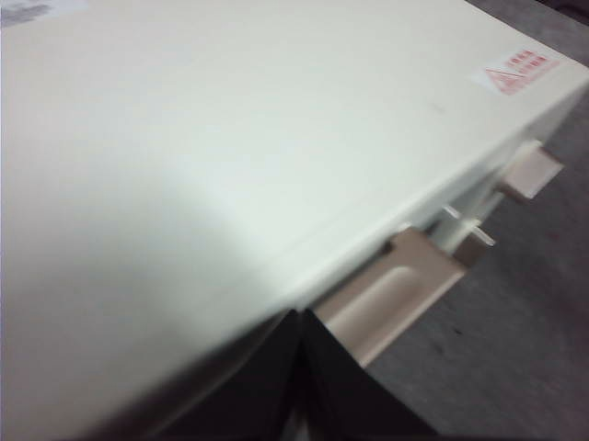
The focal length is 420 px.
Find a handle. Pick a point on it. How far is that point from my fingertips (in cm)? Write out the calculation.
Where the fingertips would meet: at (304, 321), depth ≈ 12.3 cm
Handle: at (391, 298), depth ≈ 13.6 cm
Ahead = object depth - fingertip depth = 13.6 - 12.3 = 1.3 cm
Right of the fingertips ≈ 2.8 cm
Down from the fingertips ≈ -0.4 cm
Straight-line distance = √(ahead² + right² + down²) = √(1.3² + 2.8² + (-0.4)²) = 3.1 cm
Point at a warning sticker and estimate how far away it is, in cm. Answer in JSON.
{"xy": [515, 71], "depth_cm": 19.9}
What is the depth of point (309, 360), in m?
0.094
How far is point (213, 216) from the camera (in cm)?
13.3
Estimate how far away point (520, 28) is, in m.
0.676
